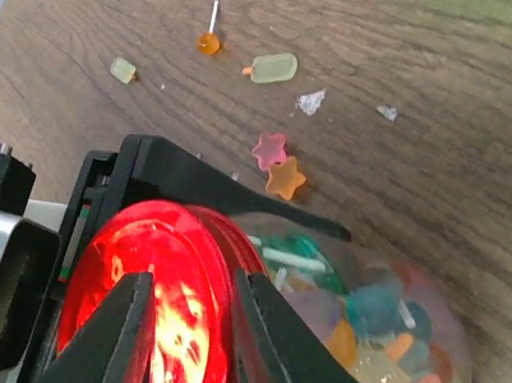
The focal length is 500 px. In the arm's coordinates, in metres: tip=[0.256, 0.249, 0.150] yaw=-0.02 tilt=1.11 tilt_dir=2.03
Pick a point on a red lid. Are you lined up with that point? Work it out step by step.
Red lid: pixel (156, 236)
Spot straight below the gripper: (328, 322)
Offset right in the image ~ -0.015 m
Offset up in the image ~ 0.017 m
Image right, in the arm's axes = (cos(yaw), sin(yaw)) = (cos(-0.02), sin(-0.02)) = (1.000, -0.020)
Image up, in the arm's axes = (-sin(yaw), cos(yaw)) = (0.020, 1.000)
Move = offset right * image right + offset up * image up = -0.015 * (1.000, -0.020) + 0.017 * (0.020, 1.000) = (-0.015, 0.017) m
New position = tip + move = (0.256, 0.249) + (-0.015, 0.017) = (0.241, 0.266) m
Distance to move = sqrt((-0.015)**2 + 0.017**2) = 0.023 m
Lined up (within 0.02 m)? 0.023 >= 0.02, so no
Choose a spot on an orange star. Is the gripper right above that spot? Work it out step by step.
Orange star: pixel (284, 175)
Spot straight below the gripper: (328, 322)
Offset right in the image ~ -0.058 m
Offset up in the image ~ 0.079 m
Image right, in the arm's axes = (cos(yaw), sin(yaw)) = (cos(-0.02), sin(-0.02)) = (1.000, -0.020)
Image up, in the arm's axes = (-sin(yaw), cos(yaw)) = (0.020, 1.000)
Move = offset right * image right + offset up * image up = -0.058 * (1.000, -0.020) + 0.079 * (0.020, 1.000) = (-0.056, 0.080) m
New position = tip + move = (0.256, 0.249) + (-0.056, 0.080) = (0.200, 0.329) m
Distance to move = sqrt((-0.056)**2 + 0.080**2) = 0.098 m
Lined up (within 0.02 m)? 0.098 >= 0.02, so no
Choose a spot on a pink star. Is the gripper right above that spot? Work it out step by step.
Pink star: pixel (270, 150)
Spot straight below the gripper: (328, 322)
Offset right in the image ~ -0.065 m
Offset up in the image ~ 0.096 m
Image right, in the arm's axes = (cos(yaw), sin(yaw)) = (cos(-0.02), sin(-0.02)) = (1.000, -0.020)
Image up, in the arm's axes = (-sin(yaw), cos(yaw)) = (0.020, 1.000)
Move = offset right * image right + offset up * image up = -0.065 * (1.000, -0.020) + 0.096 * (0.020, 1.000) = (-0.063, 0.097) m
New position = tip + move = (0.256, 0.249) + (-0.063, 0.097) = (0.193, 0.346) m
Distance to move = sqrt((-0.063)**2 + 0.097**2) = 0.116 m
Lined up (within 0.02 m)? 0.116 >= 0.02, so no
